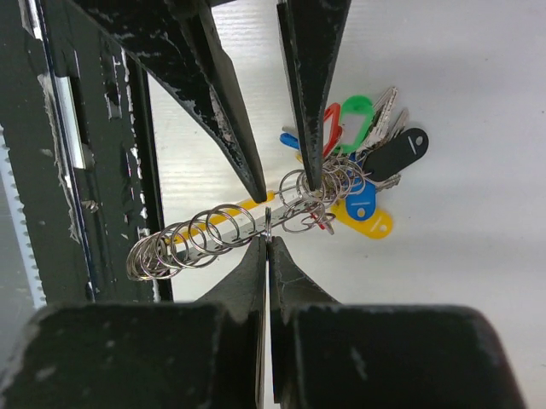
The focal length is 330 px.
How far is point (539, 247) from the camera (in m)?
0.23
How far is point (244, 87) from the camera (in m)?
0.23
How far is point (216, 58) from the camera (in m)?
0.10
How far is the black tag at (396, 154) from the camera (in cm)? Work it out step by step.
True size ≈ 2.0 cm
Opposite edges: (388, 142), (404, 167)
Size in the image = √((404 - 388)² + (167 - 142)²) = 30 px
Depth = focal length · true size / size in the image = 330 · 2.0 / 30 = 22.0 cm
